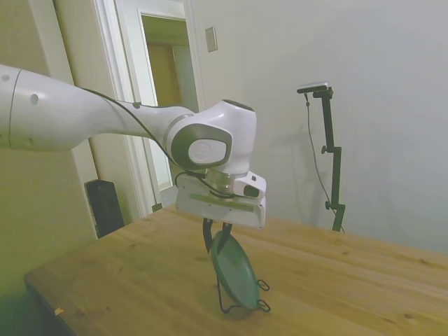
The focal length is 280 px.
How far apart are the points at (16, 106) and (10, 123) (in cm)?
2.5
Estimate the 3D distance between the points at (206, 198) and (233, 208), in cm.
6.2
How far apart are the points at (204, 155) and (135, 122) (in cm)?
15.9
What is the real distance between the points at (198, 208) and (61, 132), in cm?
31.1
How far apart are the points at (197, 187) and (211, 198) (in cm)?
3.8
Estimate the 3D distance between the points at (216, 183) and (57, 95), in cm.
30.3
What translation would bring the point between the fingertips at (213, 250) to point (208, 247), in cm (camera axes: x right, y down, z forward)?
-1.2, -1.0, -1.3
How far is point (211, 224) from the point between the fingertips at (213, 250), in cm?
7.7
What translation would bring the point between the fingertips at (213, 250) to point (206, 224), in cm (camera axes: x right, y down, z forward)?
-1.6, -6.8, -3.3
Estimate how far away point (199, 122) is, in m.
0.48
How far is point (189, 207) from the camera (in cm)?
60.5
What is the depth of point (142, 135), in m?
0.55
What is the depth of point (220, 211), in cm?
59.5
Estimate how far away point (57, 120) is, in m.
0.36
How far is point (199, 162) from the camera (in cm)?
48.0
